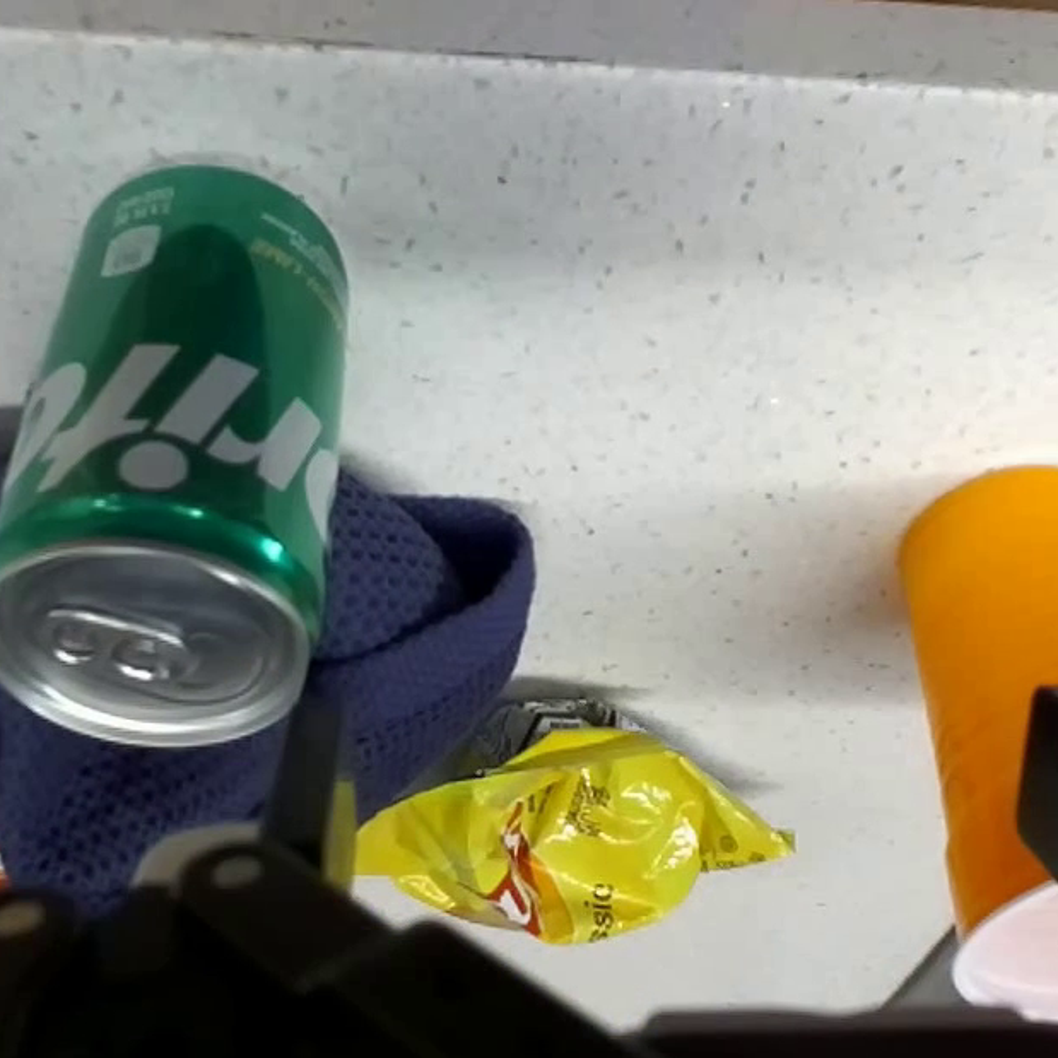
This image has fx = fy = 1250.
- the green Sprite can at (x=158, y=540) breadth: 0.05 meters
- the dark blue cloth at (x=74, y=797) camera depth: 0.30 meters
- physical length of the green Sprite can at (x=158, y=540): 0.11 meters
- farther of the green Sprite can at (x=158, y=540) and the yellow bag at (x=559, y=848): the yellow bag
